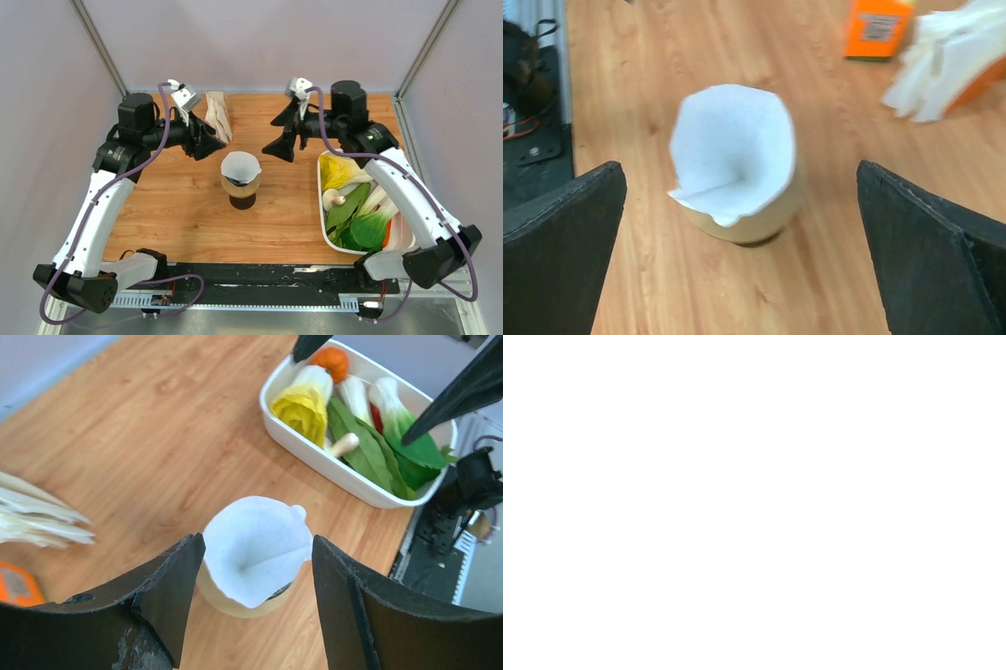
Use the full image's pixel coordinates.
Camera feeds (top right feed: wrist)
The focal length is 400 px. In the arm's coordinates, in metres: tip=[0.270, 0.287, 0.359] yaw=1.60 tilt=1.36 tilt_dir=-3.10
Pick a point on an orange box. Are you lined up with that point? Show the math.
Orange box: pixel (878, 7)
Where the gripper would land if lowered vertically: (759, 278)
Offset right in the picture ≈ 0.154 m
Offset up in the picture ≈ 0.288 m
Picture right, in the arm's axes = (cos(yaw), sin(yaw)) = (cos(1.60), sin(1.60)) = (-0.029, 1.000)
Picture up, in the arm's axes = (-sin(yaw), cos(yaw)) = (-1.000, -0.029)
Move = offset right · picture right + offset up · picture up = 0.154 · (-0.029, 1.000) + 0.288 · (-1.000, -0.029) = (-0.292, 0.146) m
Goal = tip + move = (0.270, 0.287) + (-0.292, 0.146) = (-0.022, 0.433) m
Distance to move = √((-0.292)² + 0.146²) = 0.326 m
Lined up (within 0.02 m)? 0.326 ≥ 0.02, so no
